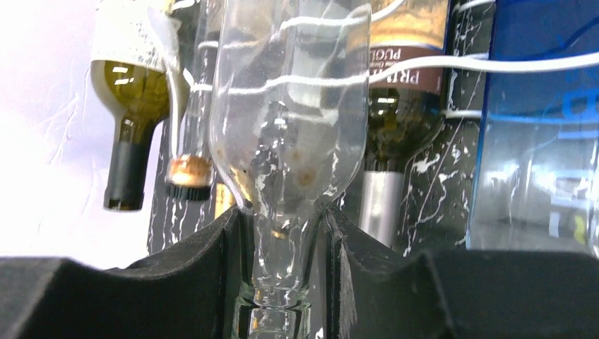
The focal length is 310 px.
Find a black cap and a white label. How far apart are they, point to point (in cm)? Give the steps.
Black cap: pixel (179, 192), depth: about 19.4 cm
White label: pixel (123, 45), depth: about 22.5 cm
Difference across the image: about 12.0 cm
Depth difference = 22.5 - 19.4 = 3.1 cm
Total distance = sqrt(difference across the image^2 + depth difference^2) = sqrt(12.0^2 + 3.1^2) = 12.4 cm
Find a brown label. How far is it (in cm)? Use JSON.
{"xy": [423, 79], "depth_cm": 18.7}
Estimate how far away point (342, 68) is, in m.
0.130
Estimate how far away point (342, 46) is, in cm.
13.1
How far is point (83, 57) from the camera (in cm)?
47.3
